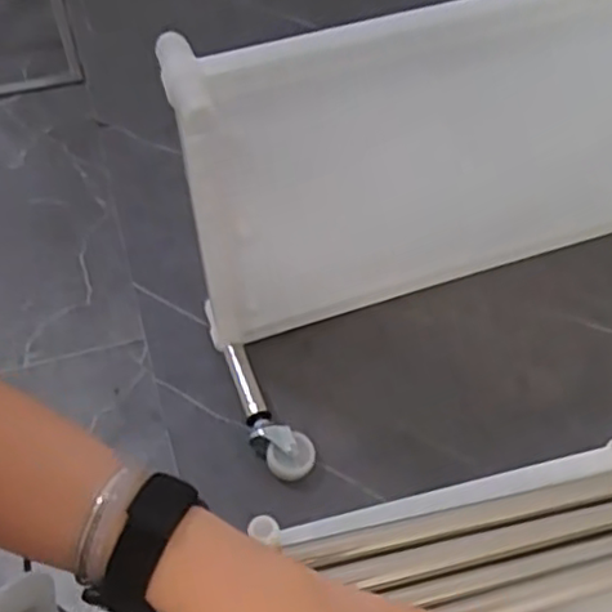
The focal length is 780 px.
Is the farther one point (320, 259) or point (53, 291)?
point (53, 291)

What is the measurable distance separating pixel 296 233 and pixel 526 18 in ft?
0.73

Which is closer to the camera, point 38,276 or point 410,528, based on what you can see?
point 410,528

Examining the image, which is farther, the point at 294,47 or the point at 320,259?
the point at 320,259

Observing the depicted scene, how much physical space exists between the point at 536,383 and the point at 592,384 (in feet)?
0.16

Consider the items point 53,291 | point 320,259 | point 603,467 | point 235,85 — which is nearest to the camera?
point 235,85

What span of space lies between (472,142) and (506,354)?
21.1cm

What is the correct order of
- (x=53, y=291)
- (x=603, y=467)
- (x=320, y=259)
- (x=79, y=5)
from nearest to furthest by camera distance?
(x=603, y=467)
(x=320, y=259)
(x=79, y=5)
(x=53, y=291)

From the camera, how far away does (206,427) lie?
68.7 centimetres

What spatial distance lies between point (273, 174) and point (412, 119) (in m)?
0.11

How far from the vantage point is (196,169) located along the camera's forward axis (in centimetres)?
51.6

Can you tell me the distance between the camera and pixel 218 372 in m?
0.72

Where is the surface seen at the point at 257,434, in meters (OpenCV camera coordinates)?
(-0.040, 0.107, 0.640)

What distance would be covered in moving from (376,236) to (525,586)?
0.986ft

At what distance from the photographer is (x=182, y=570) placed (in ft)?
1.10

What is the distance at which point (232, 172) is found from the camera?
533 millimetres

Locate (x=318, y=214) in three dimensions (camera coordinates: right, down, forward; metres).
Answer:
(0.010, -0.070, 0.606)

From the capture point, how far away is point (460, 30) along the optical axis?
0.52 meters

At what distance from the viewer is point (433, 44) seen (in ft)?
1.72

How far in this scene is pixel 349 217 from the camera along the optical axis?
0.62 m

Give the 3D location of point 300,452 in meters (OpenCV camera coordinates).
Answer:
(-0.004, 0.120, 0.629)

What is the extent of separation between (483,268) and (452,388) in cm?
13.0

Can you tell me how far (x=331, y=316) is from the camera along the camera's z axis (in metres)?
0.72
